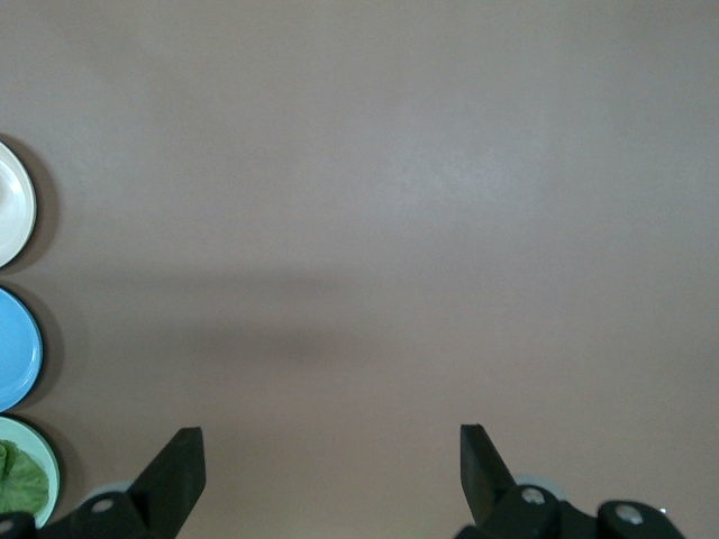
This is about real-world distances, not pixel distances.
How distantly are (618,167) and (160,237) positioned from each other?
61.7cm

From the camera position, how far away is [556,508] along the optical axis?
3.90 inches

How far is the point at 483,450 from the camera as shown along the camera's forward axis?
0.126 meters

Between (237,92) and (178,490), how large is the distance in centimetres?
53.7

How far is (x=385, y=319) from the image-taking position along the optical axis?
1.957 feet

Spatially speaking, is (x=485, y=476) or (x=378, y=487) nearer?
(x=485, y=476)

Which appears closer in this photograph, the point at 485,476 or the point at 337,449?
the point at 485,476

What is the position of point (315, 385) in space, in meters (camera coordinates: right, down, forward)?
(-0.066, 0.161, 0.610)

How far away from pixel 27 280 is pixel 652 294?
861 millimetres

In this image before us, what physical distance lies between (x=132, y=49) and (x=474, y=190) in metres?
0.482

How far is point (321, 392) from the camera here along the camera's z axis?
2.005ft

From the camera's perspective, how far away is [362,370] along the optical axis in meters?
0.606

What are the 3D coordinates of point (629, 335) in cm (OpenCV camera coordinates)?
(36.9, 8.8, 59.5)

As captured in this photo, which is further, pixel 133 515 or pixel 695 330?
pixel 695 330

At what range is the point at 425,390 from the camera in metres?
0.608

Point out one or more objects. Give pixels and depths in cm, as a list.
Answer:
- lettuce (20, 482): 62.2 cm

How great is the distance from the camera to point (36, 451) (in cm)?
62.1

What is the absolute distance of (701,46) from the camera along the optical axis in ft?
1.791
